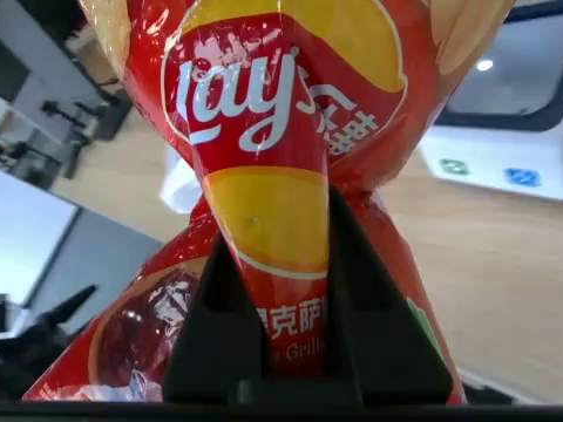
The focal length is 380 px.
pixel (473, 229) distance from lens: 0.30 metres
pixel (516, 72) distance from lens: 0.26 metres
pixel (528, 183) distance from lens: 0.27 metres
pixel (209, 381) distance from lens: 0.06 metres
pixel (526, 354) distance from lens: 0.24 metres
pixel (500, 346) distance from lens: 0.26 metres
